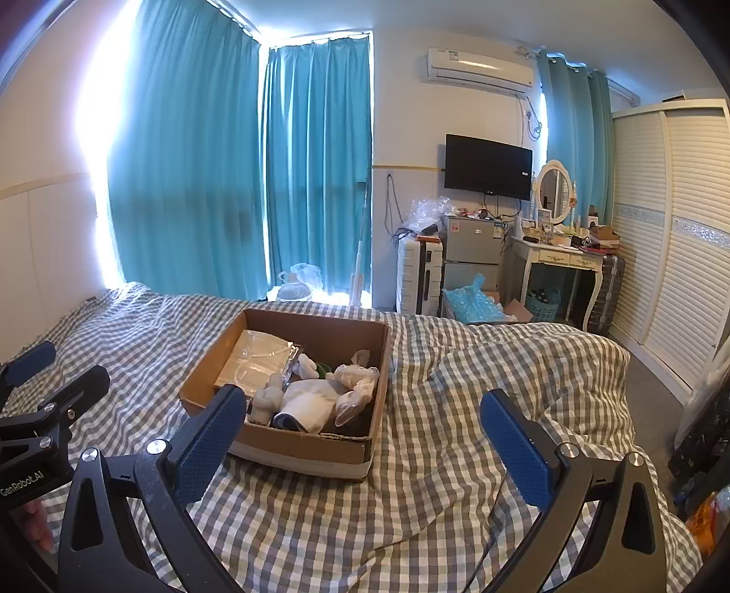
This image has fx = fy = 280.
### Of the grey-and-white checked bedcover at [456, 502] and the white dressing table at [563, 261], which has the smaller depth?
grey-and-white checked bedcover

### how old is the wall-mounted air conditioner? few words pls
Can't tell from the photo.

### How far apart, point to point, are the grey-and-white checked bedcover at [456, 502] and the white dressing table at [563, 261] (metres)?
2.00

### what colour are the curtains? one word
Turquoise

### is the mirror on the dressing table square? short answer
No, it's oval.

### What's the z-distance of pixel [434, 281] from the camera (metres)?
1.83

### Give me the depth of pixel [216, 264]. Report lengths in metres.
1.64

